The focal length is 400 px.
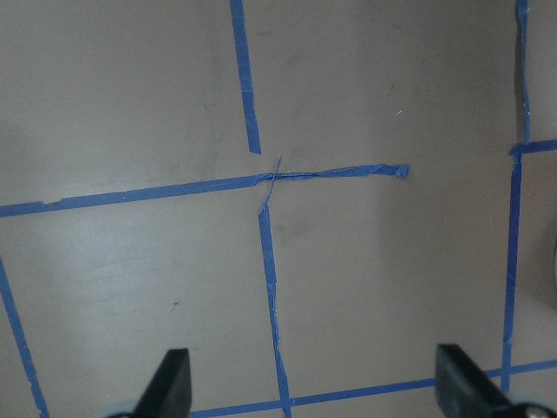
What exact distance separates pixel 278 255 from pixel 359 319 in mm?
107

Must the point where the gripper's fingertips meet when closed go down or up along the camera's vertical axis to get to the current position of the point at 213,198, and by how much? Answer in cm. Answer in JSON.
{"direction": "up", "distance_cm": 6.9}

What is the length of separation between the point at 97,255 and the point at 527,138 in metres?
0.406

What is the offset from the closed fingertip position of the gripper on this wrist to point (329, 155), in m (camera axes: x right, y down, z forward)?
(0.032, -0.107, 0.199)

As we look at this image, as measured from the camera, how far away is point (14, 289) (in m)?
0.372

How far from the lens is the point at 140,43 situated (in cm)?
32.5

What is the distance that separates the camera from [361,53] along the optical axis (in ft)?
1.110

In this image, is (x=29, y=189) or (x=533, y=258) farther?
(x=533, y=258)

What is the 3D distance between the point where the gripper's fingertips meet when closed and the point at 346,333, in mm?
262

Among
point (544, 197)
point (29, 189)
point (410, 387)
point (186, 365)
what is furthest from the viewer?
point (410, 387)

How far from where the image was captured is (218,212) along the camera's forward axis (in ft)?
1.201

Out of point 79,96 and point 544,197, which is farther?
point 544,197

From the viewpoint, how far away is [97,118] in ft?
1.110

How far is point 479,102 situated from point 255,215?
22.2cm

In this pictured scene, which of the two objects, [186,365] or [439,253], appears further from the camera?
[439,253]

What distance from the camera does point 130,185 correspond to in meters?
0.354

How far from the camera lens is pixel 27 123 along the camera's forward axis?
1.100 ft

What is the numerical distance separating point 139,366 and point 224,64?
0.299 meters

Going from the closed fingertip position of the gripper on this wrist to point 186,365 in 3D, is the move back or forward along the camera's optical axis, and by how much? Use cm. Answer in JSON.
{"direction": "back", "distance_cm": 2.0}

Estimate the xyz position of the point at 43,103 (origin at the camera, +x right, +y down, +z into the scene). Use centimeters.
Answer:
(-19.5, -8.9, 33.2)

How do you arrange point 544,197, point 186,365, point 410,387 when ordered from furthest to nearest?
point 410,387 → point 544,197 → point 186,365

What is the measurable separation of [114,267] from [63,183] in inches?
3.44

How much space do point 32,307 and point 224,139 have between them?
0.241 meters

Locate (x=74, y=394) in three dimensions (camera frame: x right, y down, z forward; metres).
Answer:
(-0.206, 0.185, 0.405)

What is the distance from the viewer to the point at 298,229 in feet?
1.230

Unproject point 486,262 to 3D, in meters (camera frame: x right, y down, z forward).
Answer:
(0.203, 0.051, 0.396)

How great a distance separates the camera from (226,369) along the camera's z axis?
409mm
